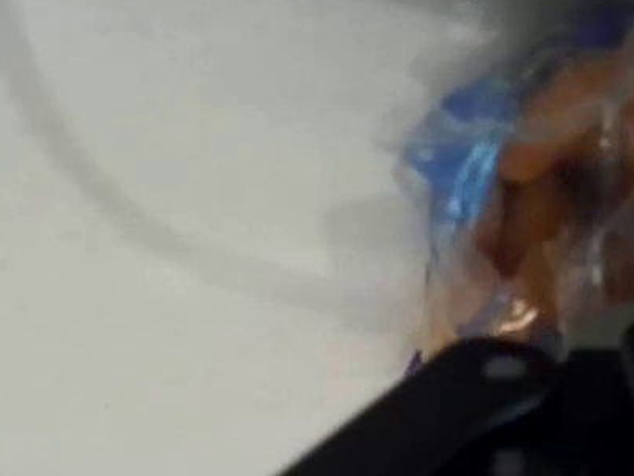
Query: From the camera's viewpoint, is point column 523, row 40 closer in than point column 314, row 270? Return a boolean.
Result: true
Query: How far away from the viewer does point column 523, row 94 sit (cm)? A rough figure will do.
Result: 16 cm
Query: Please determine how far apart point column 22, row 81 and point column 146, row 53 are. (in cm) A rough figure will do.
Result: 2 cm
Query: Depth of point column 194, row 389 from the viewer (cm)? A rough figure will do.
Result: 23 cm
